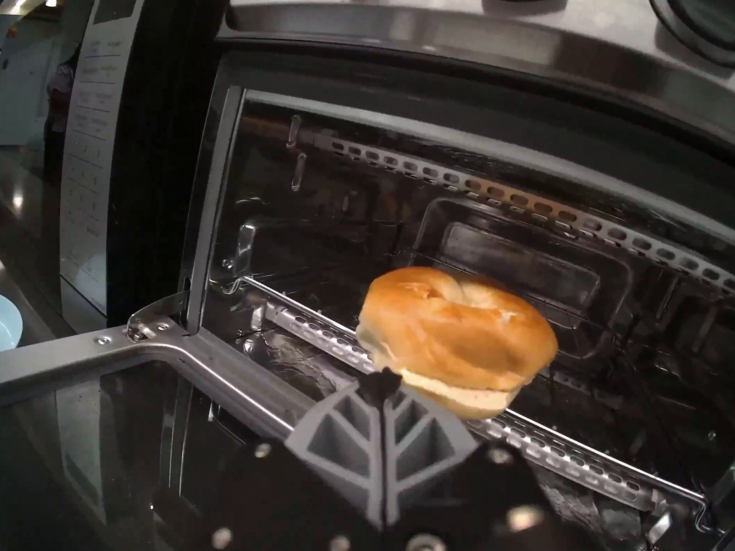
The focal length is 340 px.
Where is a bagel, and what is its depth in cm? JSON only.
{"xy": [455, 339], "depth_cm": 12.7}
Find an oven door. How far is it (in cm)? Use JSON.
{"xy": [84, 362], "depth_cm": 15.6}
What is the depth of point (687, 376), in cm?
23.3
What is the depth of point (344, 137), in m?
0.218
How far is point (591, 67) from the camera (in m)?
0.093
